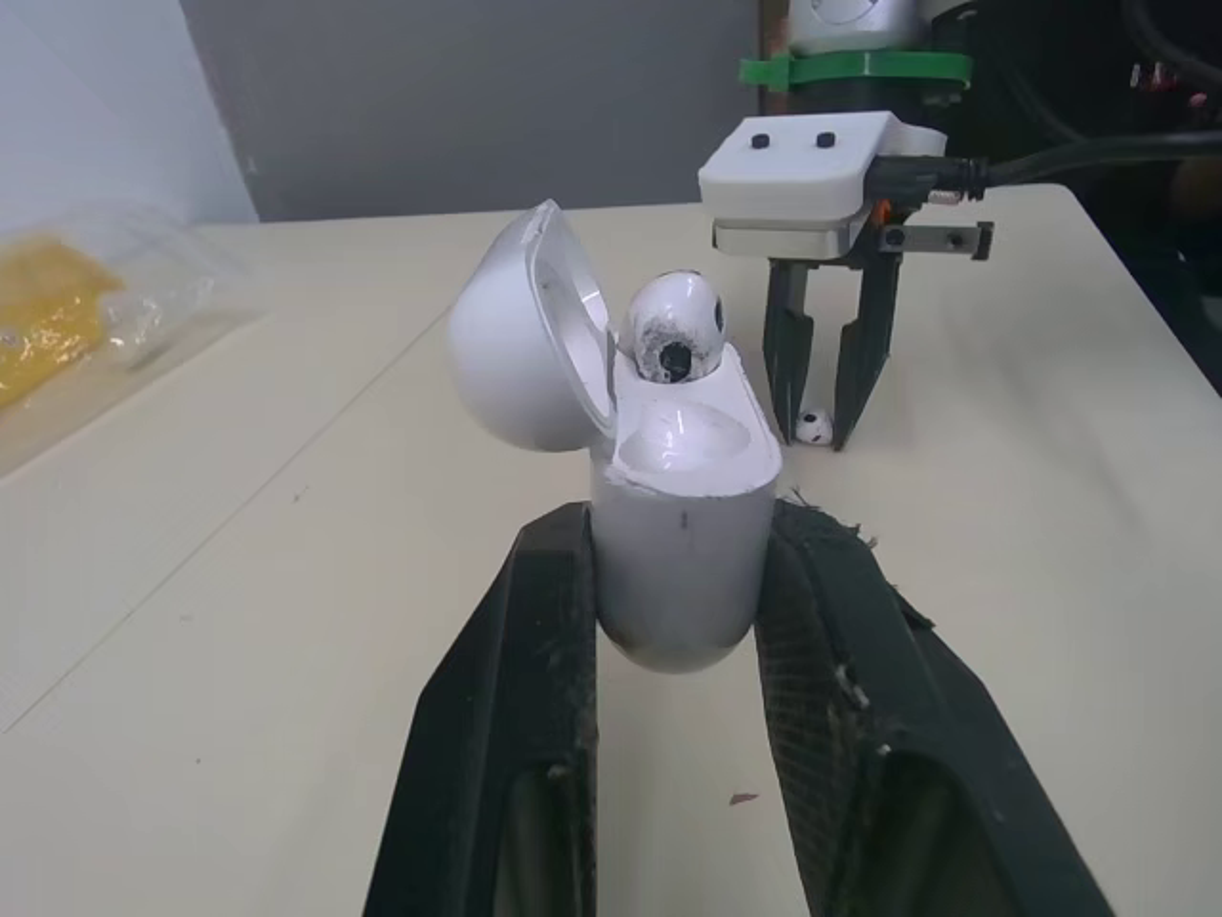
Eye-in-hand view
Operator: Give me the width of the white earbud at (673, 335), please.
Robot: roughly 1.1cm
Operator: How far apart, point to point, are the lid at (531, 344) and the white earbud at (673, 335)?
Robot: roughly 1.9cm
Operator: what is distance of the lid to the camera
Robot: roughly 7.1cm
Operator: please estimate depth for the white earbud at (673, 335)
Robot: roughly 8.4cm
